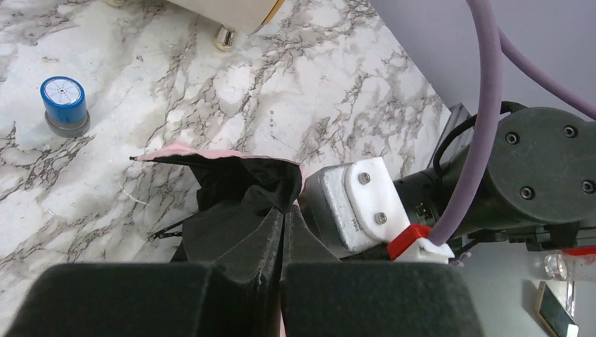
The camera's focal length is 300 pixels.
Q: What's the range from the camera to the spot at pixel (403, 76)?
(A) 61.1 centimeters
(B) 42.1 centimeters
A: (A)
Q: In terms of distance to the camera, which is greater: the spot at pixel (281, 41) or the spot at pixel (359, 177)?
(A) the spot at pixel (359, 177)
(B) the spot at pixel (281, 41)
A: (B)
Q: If you stretched a string from the spot at pixel (263, 144) straight to the spot at pixel (35, 121), how long would it be?
(A) 14.1 centimeters
(B) 59.3 centimeters
(C) 36.7 centimeters
(D) 22.8 centimeters
A: (D)
Q: Using depth, how far is the spot at pixel (403, 76) from the spot at pixel (442, 51)?
(A) 7.1 centimeters
(B) 11.0 centimeters
A: (B)
